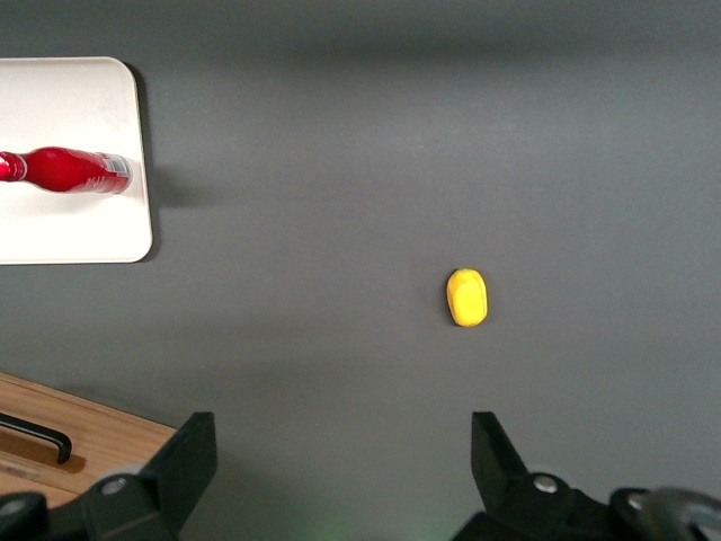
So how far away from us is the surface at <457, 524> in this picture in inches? 26.7 inches
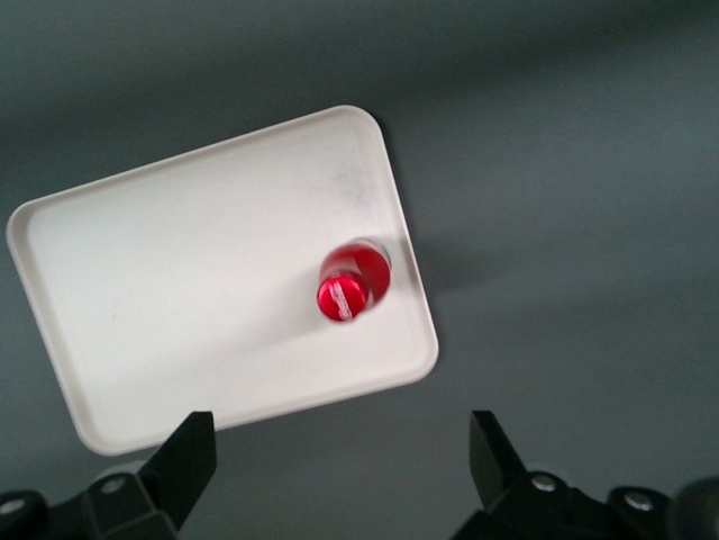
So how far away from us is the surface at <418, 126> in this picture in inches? 15.5 inches
